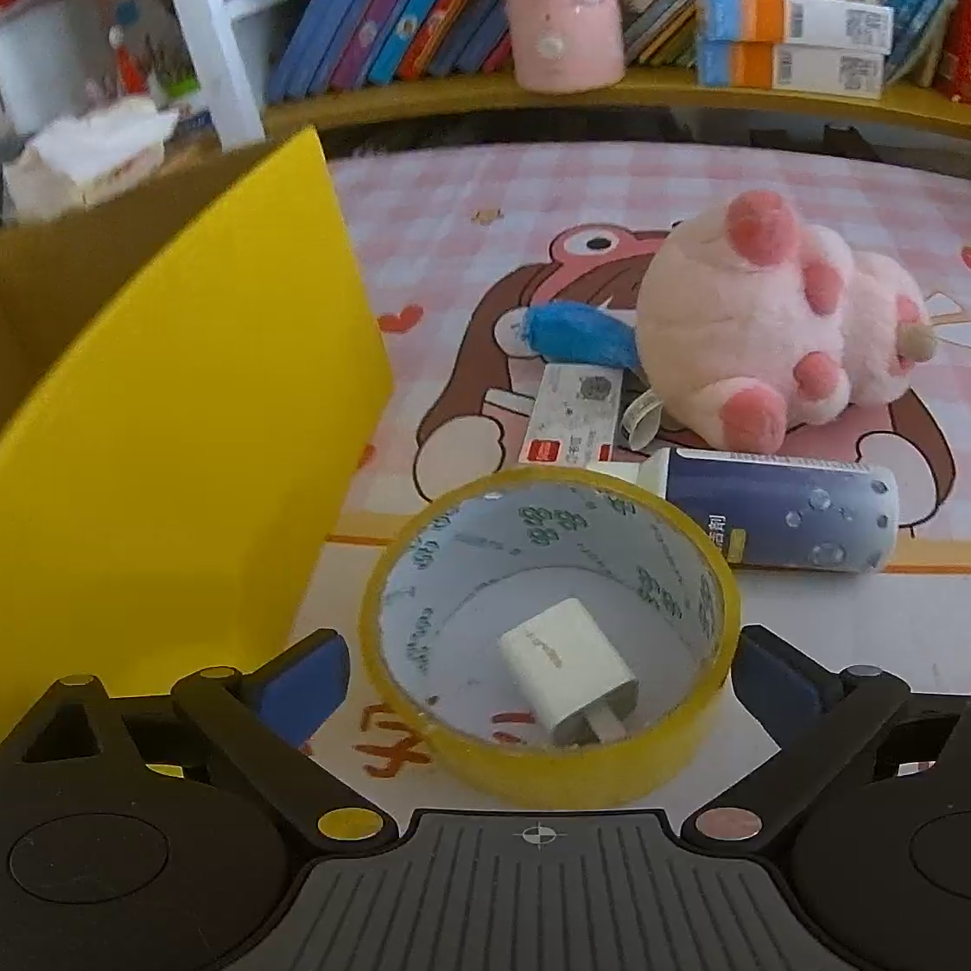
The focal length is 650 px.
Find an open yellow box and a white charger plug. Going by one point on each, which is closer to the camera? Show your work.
Open yellow box: at (135, 436), depth ≈ 12.6 cm
White charger plug: at (570, 675), depth ≈ 15.0 cm
Compare the depths: 12.6 < 15.0
Closer: open yellow box
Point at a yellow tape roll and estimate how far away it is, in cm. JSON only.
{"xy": [453, 733], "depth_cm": 12.7}
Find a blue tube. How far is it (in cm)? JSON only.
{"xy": [783, 518], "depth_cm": 17.1}
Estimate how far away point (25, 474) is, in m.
0.095
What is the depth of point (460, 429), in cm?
24.8
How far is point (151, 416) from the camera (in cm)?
13.1
